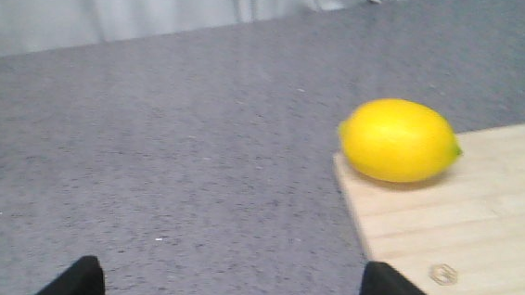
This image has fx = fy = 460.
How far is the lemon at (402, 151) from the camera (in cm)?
36.2
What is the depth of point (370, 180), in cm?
38.2
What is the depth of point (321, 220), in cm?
37.9
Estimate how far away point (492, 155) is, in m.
0.390
